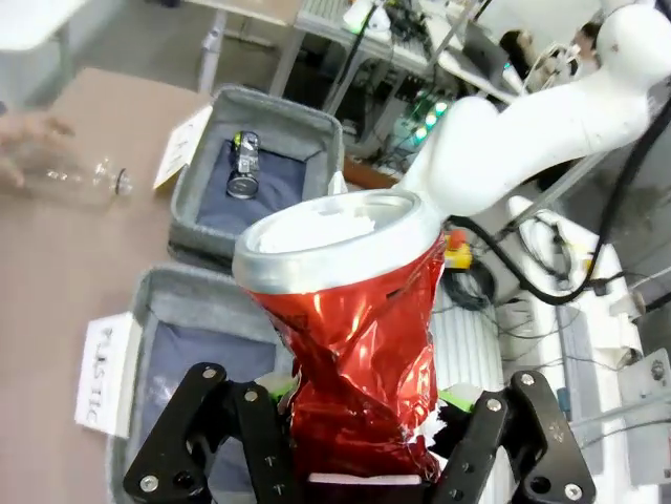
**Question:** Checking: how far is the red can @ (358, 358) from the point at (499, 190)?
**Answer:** Roughly 483 millimetres

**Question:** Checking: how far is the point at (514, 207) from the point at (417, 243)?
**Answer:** Roughly 1014 millimetres

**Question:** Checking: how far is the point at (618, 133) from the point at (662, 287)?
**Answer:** Roughly 945 millimetres

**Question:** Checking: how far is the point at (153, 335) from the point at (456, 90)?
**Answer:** Roughly 1649 millimetres

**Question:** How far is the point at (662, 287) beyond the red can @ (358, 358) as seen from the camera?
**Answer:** Roughly 836 millimetres

